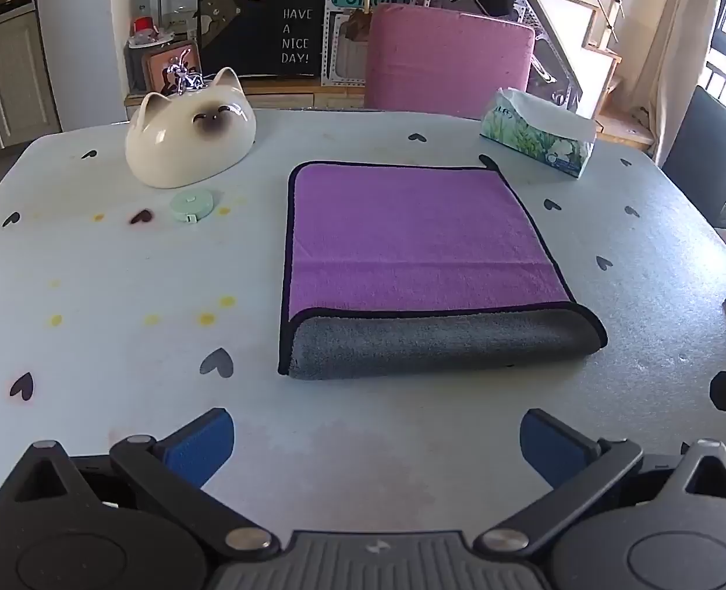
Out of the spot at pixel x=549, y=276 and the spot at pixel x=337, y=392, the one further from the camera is the spot at pixel x=549, y=276.
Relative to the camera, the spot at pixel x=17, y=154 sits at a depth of 181 cm.
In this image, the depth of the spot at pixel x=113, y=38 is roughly 152 cm.
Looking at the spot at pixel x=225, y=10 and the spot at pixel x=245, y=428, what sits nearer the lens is the spot at pixel x=245, y=428.
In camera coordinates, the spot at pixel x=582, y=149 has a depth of 56 cm.
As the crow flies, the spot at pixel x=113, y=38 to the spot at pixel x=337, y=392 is 209 cm.
